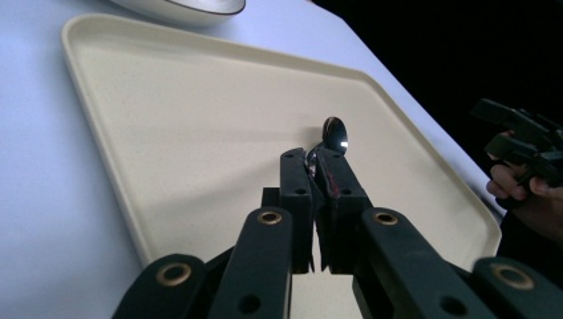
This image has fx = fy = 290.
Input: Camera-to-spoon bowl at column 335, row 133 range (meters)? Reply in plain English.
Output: Seen from the camera, the spoon bowl at column 335, row 133 lies at a depth of 0.232 metres.
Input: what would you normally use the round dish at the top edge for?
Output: it's normally used for holding or serving food.
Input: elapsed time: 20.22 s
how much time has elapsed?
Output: 20.22 seconds have elapsed.
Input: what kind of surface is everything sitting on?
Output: a table with a pale bluish-white covering
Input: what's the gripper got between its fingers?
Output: it's holding a shiny metal spoon.
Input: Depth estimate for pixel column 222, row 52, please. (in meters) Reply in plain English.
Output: Pixel column 222, row 52 lies at roughly 0.235 metres from the camera.
